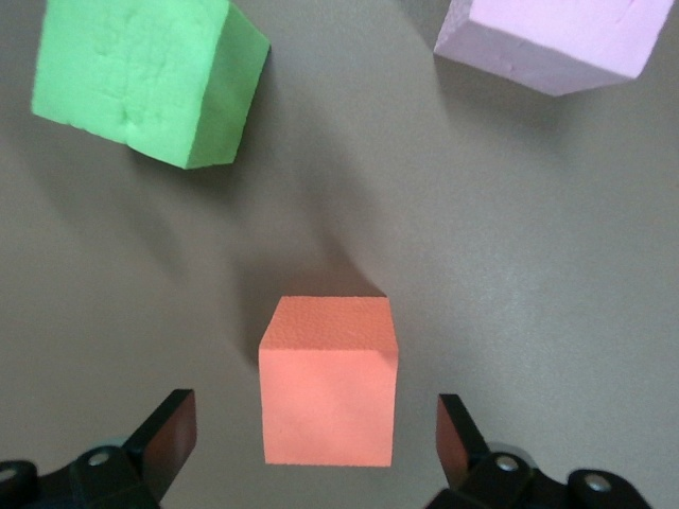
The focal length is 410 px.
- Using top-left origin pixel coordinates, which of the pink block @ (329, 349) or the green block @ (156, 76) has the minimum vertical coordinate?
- The green block
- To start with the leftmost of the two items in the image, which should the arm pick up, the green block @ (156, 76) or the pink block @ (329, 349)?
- The green block
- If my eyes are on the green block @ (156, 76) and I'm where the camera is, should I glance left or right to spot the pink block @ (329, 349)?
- Right
